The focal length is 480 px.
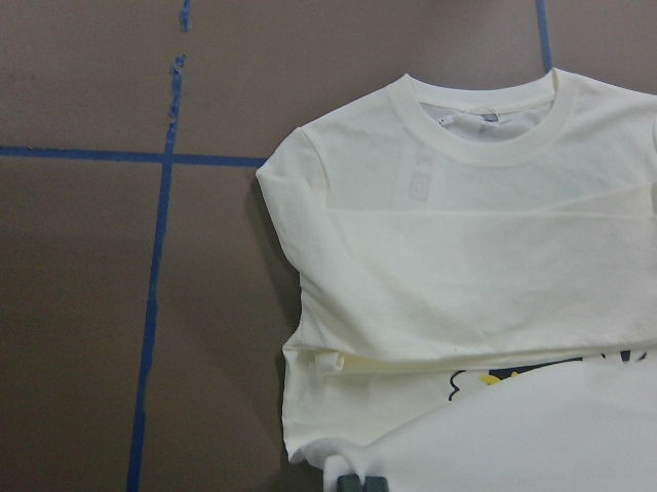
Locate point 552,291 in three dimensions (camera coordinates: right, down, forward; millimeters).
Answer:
(214, 41, 458)

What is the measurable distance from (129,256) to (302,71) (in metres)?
0.259

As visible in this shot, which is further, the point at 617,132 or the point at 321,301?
the point at 617,132

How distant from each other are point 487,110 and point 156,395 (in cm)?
42.8

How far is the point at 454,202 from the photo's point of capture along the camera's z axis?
1.561ft

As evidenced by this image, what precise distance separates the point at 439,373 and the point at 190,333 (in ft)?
0.753

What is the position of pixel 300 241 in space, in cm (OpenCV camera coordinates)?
(-2.7, -0.7, 44.4)

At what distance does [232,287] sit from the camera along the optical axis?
445 mm

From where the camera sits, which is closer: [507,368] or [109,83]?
[507,368]

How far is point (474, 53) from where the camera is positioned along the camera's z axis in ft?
1.715

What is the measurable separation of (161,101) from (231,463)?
0.354m

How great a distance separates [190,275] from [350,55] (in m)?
0.286

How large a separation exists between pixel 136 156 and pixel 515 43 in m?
0.424

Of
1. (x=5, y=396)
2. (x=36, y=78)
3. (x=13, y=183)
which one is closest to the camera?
(x=5, y=396)

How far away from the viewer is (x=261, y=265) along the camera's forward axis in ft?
1.484

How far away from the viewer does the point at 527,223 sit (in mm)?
472

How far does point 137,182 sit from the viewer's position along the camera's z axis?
0.464m

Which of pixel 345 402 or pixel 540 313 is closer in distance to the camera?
pixel 345 402

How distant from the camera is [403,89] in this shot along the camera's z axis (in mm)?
505

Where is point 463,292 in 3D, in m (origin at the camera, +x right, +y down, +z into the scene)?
(0.128, 0.042, 0.454)

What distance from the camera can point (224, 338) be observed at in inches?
17.05

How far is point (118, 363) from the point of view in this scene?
42.2 centimetres

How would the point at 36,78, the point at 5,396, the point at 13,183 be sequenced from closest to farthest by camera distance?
the point at 5,396
the point at 13,183
the point at 36,78
